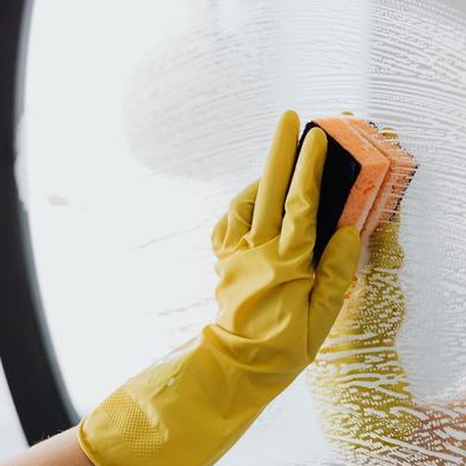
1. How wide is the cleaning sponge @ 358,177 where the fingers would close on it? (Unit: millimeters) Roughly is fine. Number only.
76
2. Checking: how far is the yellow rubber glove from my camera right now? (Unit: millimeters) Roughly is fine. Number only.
824
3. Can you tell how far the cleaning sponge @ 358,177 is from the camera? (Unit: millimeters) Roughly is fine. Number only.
775
